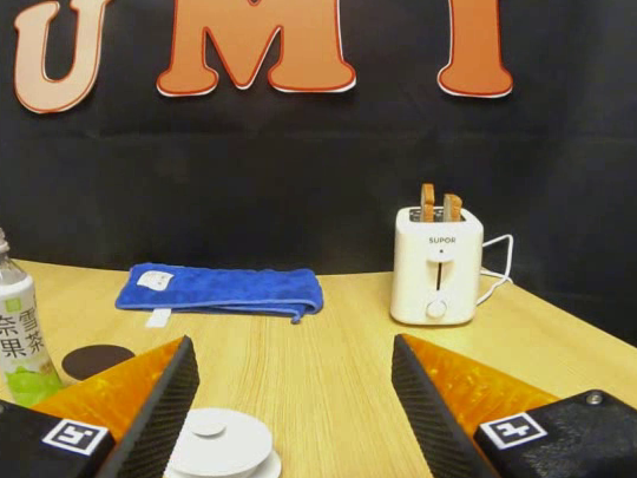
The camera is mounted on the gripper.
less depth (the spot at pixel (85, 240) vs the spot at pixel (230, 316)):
spot at pixel (230, 316)
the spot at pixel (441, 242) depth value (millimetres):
491
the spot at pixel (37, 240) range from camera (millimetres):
690
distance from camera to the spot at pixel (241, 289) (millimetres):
592
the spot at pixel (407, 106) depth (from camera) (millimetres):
653
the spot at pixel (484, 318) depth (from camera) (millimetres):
529
